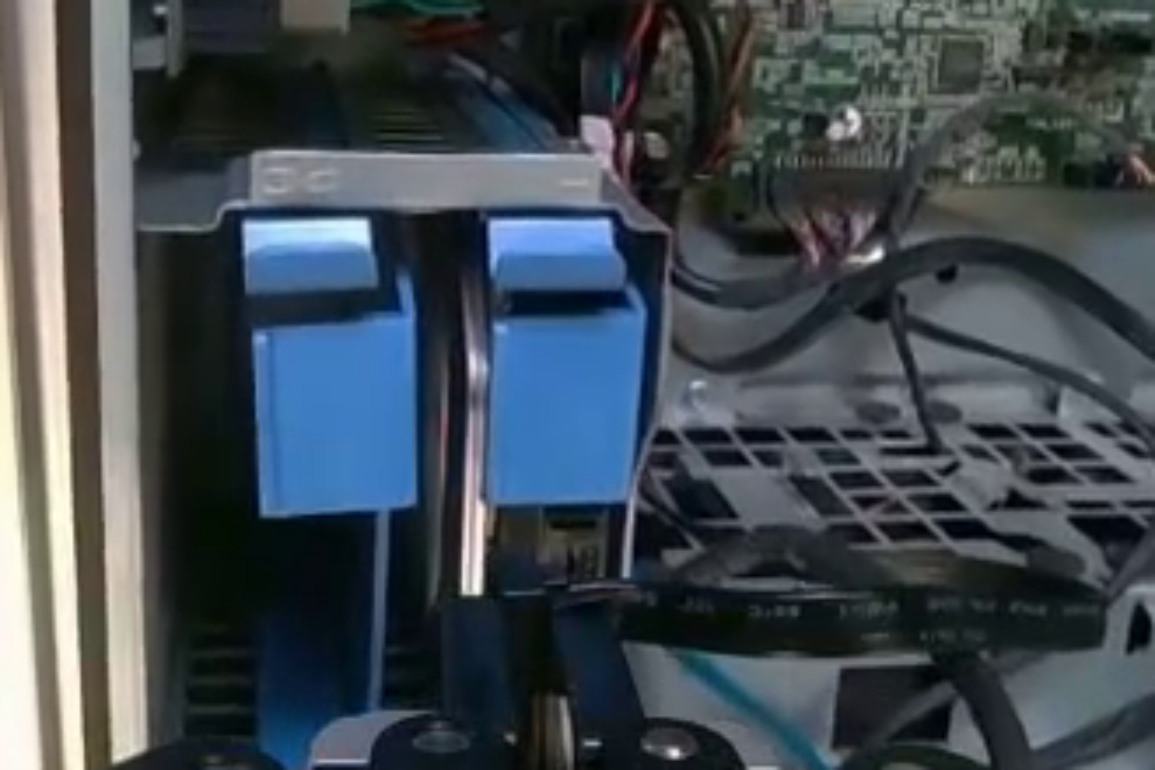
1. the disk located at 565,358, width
0.022 meters
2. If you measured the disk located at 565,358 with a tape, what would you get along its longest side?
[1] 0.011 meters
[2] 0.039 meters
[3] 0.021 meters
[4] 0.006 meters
2
